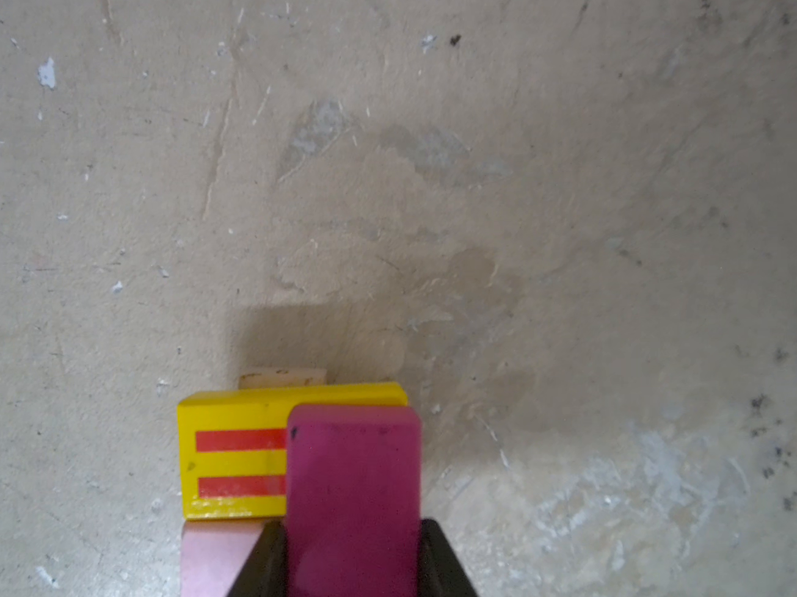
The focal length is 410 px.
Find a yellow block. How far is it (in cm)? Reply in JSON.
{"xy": [231, 426], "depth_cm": 10.3}
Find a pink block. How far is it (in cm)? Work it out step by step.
Location: (353, 447)
Opposite edges: (288, 542), (418, 544)
Size in pixels = √((418 - 288)² + (544 - 542)²) = 130 px
Physical size ≈ 2.7 cm
Depth = focal length × physical size / size in pixels = 410 × 2.7 / 130 = 8.5 cm
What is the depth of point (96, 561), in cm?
13.4
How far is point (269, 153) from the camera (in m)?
0.130
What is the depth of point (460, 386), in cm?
13.0
